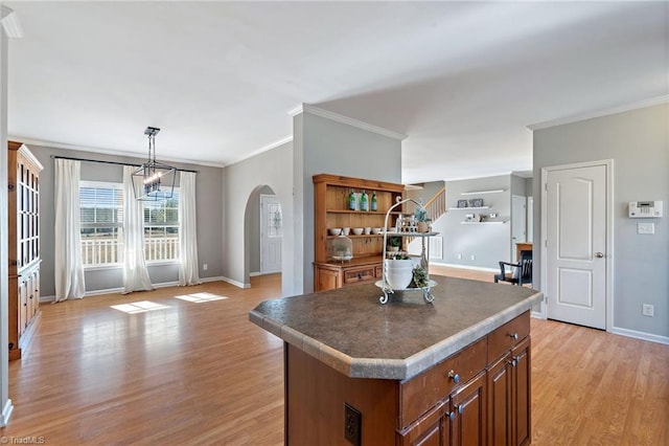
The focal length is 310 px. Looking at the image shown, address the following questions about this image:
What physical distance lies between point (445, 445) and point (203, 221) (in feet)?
22.3

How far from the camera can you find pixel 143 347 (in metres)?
3.46

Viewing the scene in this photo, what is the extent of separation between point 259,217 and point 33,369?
5.42m

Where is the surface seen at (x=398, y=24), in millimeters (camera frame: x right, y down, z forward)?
(445, -1370, 2176)

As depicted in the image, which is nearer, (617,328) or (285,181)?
(617,328)

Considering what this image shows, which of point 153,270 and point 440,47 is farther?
point 153,270

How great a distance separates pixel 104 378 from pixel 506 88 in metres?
4.68

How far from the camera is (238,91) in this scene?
10.8 feet

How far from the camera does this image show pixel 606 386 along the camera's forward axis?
8.48 ft

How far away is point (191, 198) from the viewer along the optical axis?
6730 millimetres

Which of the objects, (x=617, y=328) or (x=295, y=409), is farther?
(x=617, y=328)

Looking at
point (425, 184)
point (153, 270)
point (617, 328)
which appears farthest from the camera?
point (425, 184)

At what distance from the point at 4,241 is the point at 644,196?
601 cm

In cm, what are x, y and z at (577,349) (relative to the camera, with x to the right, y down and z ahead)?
(257, 133, 333)

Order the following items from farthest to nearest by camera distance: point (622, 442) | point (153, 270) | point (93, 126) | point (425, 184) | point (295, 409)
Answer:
point (425, 184) → point (153, 270) → point (93, 126) → point (622, 442) → point (295, 409)

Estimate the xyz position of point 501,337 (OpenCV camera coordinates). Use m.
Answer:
(0.83, 0.57, 1.56)

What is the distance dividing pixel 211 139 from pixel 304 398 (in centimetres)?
474

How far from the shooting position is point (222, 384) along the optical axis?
105 inches

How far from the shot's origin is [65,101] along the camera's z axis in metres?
3.51

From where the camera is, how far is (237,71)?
9.36ft

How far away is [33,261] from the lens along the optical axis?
4297 mm

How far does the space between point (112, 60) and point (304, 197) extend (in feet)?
7.00

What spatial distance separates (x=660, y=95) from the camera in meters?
3.39
